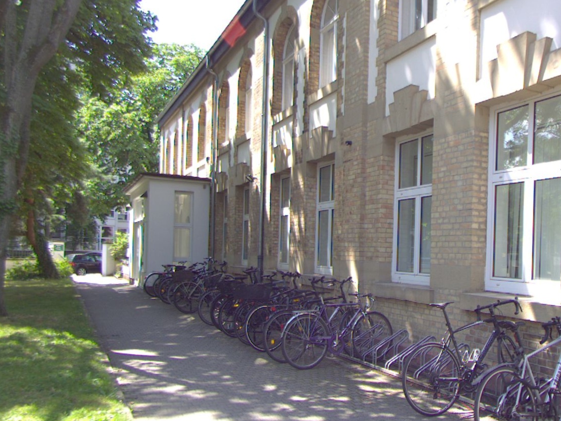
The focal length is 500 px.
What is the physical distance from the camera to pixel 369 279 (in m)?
8.08

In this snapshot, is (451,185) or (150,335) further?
(150,335)

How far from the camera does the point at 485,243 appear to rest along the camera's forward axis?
604 cm

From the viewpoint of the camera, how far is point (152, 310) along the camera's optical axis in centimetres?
1207

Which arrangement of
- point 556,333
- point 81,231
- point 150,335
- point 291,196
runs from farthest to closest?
point 81,231
point 291,196
point 150,335
point 556,333

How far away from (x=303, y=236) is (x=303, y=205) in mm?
626

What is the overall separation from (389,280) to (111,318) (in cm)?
621

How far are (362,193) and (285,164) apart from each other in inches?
139

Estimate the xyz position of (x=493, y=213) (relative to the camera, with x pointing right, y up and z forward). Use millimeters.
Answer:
(2684, -24, 6017)

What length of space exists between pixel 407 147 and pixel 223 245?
32.8 feet

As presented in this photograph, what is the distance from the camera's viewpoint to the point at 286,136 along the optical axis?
11.8 m

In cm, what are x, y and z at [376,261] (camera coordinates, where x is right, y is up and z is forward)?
(156, -78, 792)

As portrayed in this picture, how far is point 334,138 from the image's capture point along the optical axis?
941 centimetres

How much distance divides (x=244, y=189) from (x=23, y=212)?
11.7 meters

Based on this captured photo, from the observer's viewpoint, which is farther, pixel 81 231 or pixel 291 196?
pixel 81 231

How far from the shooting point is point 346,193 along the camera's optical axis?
28.7 ft

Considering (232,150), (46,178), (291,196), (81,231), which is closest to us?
(291,196)

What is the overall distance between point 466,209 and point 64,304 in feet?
30.5

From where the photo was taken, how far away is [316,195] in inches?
422

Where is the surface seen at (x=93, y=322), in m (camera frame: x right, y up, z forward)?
(-3.68, -2.16, 10.44)

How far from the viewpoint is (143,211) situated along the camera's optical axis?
56.4 feet

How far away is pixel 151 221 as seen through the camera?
16990 mm

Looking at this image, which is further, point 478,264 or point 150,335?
point 150,335
